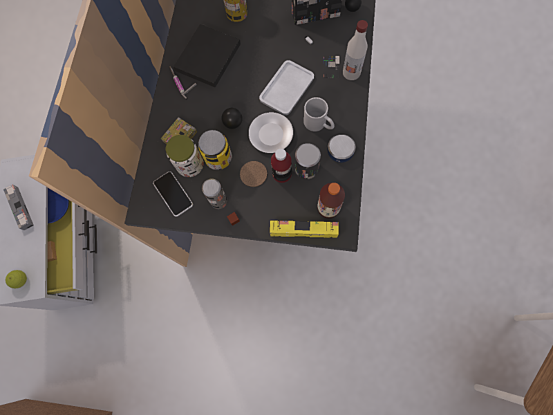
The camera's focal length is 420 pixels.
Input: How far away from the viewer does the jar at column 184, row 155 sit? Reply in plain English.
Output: Relative to the camera, the jar at column 184, row 155 sits at a depth of 1.2 m.
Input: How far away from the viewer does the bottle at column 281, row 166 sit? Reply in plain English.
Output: Relative to the camera, the bottle at column 281, row 166 sits at a depth of 1.2 m.
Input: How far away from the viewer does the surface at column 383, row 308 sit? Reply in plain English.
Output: Relative to the camera, the surface at column 383, row 308 sits at a depth of 2.0 m.
